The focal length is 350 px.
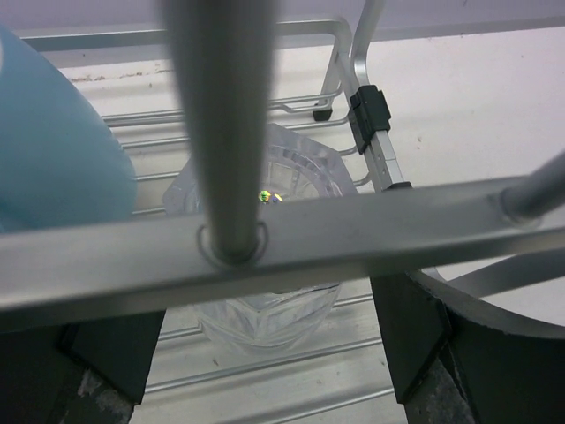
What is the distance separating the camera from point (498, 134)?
0.306 metres

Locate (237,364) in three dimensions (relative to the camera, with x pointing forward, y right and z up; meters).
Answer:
(0.215, -0.032, -0.094)

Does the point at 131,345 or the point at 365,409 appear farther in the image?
the point at 365,409

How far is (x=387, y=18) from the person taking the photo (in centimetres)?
33.7

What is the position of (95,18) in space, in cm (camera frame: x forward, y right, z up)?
(29.0, -16.4, 16.7)

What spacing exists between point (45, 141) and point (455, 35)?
379mm

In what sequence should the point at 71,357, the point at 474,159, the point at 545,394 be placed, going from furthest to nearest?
the point at 474,159 > the point at 71,357 > the point at 545,394

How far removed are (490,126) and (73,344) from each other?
1.137 ft

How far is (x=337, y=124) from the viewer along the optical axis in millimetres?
291

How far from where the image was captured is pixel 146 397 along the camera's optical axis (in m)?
0.204

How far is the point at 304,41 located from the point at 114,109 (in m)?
0.176

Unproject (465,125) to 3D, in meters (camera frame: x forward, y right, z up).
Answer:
(0.306, 0.159, 0.080)

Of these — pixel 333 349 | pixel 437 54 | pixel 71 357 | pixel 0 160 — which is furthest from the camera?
pixel 437 54

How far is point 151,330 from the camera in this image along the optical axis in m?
0.100

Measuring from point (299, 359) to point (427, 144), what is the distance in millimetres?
204

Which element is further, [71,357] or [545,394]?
[71,357]

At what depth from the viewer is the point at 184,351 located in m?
0.215

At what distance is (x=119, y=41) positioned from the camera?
0.194 meters

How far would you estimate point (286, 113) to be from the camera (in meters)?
0.290

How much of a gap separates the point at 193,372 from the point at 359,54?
0.217 metres

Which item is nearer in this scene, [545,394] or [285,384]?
[545,394]

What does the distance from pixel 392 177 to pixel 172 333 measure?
0.539ft

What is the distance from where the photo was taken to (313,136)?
0.934ft
